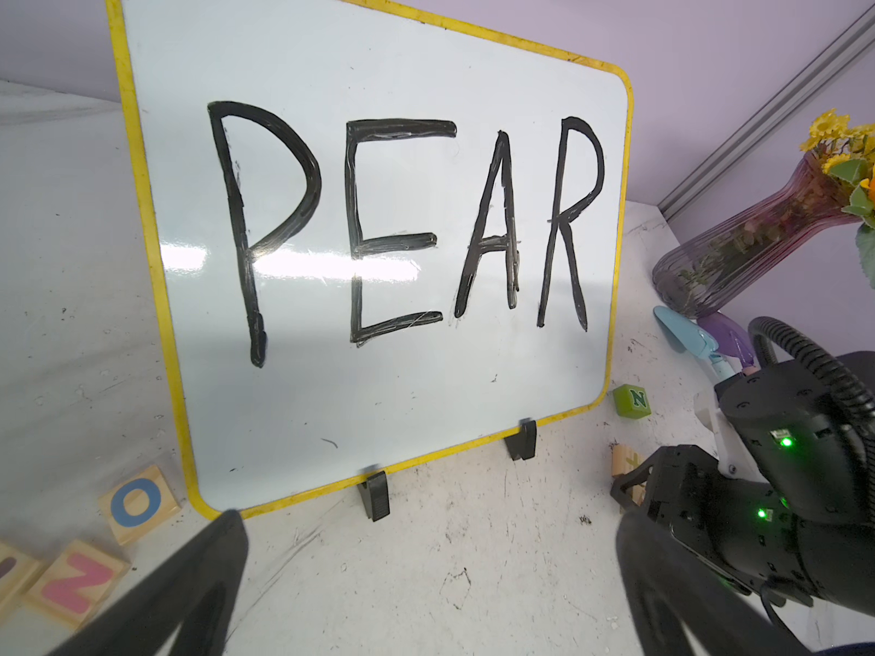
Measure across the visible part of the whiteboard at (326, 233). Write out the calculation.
Real size ~ 35.0 cm
Opposite edges: (150, 262), (623, 186)
Size in pixels = sqrt((623 - 150)**2 + (262 - 186)**2) = 479 px
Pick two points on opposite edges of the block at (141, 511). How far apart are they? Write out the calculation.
Real size ~ 3.1 cm
Opposite edges: (124, 482), (152, 529)
Size in pixels = sqrt((152 - 124)**2 + (529 - 482)**2) = 55 px
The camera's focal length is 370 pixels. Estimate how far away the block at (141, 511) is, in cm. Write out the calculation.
Distance from the camera = focal length * real size / size in pixels = 370 * 3.1 / 55 = 20.9 cm
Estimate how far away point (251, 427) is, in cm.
21.9
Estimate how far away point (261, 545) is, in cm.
23.8
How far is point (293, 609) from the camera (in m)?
0.23
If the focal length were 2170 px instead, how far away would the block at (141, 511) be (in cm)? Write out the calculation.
Distance from the camera = focal length * real size / size in pixels = 2170 * 3.1 / 55 = 122.3 cm
